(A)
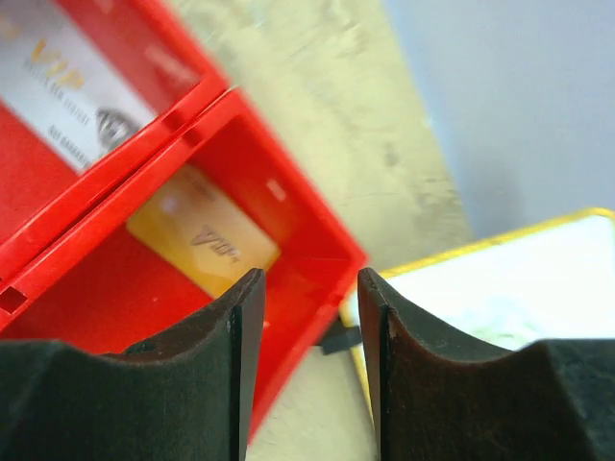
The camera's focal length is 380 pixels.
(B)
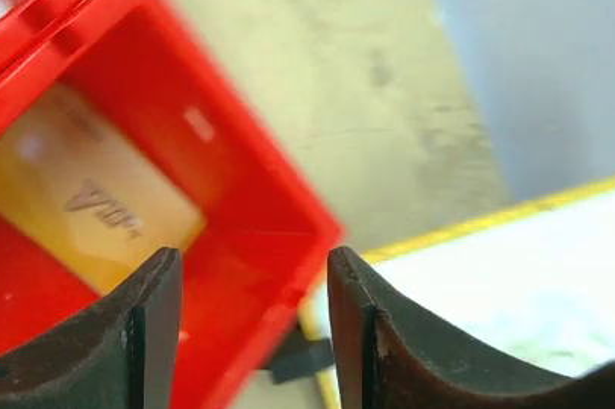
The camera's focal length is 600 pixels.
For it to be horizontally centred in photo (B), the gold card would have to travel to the right.
